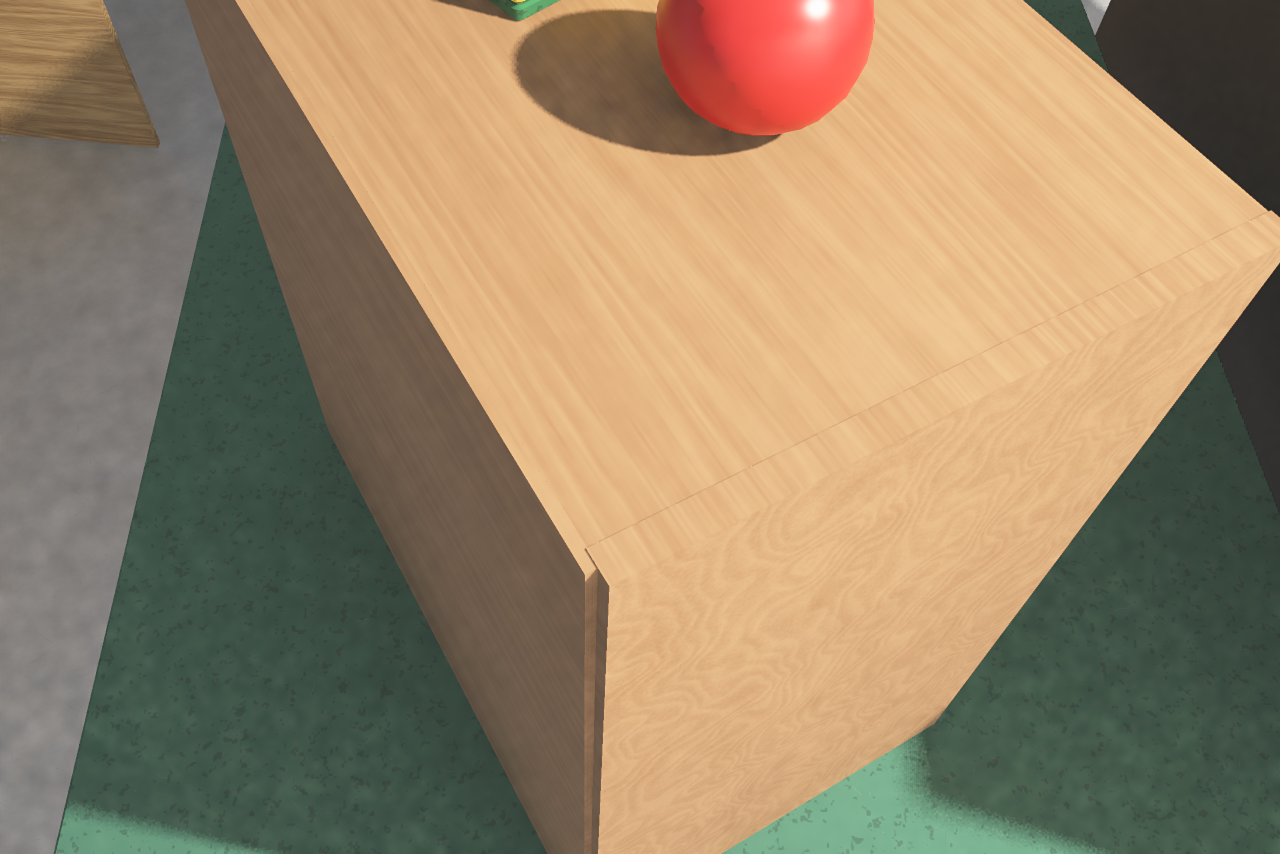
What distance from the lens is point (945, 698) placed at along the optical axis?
0.663 metres

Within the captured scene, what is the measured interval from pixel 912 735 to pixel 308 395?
47.1cm

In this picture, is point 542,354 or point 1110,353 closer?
point 542,354

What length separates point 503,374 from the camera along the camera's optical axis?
0.310 metres

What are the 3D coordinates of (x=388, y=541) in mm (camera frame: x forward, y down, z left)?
(749, 74, 163)

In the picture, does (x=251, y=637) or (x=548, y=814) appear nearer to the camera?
(x=548, y=814)

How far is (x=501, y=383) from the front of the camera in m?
0.308

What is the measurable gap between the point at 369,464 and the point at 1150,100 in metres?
0.808

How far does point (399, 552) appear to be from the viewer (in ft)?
2.328

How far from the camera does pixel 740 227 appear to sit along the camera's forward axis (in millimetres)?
343

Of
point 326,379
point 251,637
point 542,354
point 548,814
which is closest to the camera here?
point 542,354

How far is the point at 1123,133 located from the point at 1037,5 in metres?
0.833

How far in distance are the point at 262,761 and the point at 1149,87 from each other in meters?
0.936

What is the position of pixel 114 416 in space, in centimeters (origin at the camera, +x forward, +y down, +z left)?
(183.9, -1.7, 83.5)

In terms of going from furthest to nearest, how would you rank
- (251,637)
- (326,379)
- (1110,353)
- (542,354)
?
(251,637)
(326,379)
(1110,353)
(542,354)

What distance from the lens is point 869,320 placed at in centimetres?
32.5

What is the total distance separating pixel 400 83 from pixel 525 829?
454mm

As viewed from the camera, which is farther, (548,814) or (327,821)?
(327,821)

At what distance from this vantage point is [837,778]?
679 millimetres

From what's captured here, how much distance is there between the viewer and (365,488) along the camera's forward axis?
738 millimetres

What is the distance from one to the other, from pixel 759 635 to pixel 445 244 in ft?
0.516

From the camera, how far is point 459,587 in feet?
1.678

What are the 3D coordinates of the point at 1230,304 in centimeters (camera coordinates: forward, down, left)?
(36.6, -3.9, -18.7)
